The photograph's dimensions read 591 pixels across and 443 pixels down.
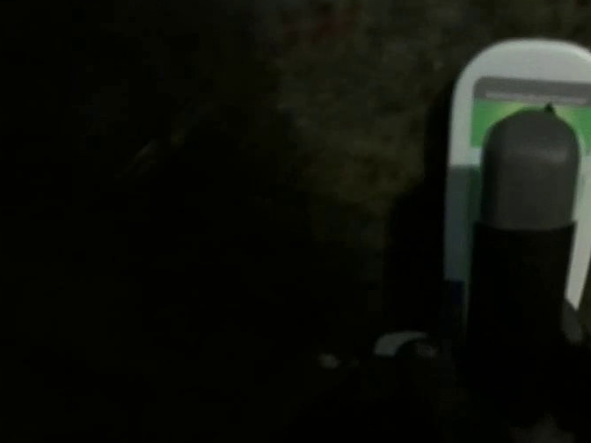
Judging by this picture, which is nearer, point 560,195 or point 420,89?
point 560,195

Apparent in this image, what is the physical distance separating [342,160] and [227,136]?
0.03m

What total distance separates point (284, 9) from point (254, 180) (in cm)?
3.8

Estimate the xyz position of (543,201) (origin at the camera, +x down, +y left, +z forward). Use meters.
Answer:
(-0.004, -0.047, 0.119)

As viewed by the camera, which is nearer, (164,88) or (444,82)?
(164,88)

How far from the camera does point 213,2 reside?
0.14 m

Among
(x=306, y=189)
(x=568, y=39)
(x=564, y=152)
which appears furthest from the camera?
(x=568, y=39)

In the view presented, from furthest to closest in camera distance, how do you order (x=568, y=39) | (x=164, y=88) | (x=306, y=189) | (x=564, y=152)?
(x=568, y=39) > (x=306, y=189) > (x=164, y=88) > (x=564, y=152)

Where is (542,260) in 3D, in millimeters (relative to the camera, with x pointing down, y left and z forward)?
(8, -49, 124)

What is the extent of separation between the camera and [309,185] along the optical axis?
0.16 meters

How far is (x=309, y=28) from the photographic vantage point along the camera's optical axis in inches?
5.93

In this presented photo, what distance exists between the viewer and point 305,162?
0.16 metres

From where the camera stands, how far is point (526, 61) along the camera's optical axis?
16.0 centimetres

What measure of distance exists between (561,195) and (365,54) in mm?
63

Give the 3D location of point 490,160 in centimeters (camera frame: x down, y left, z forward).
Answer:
(-1.2, -3.7, 12.1)

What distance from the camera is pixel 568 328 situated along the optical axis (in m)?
0.13

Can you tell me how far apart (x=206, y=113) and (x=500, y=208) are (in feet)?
0.21

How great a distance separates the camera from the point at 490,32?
17.7 cm

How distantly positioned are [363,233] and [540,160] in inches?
2.44

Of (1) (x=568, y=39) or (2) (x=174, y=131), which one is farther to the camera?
(1) (x=568, y=39)

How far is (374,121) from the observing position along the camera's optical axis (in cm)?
16.4

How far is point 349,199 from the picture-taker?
6.52 inches
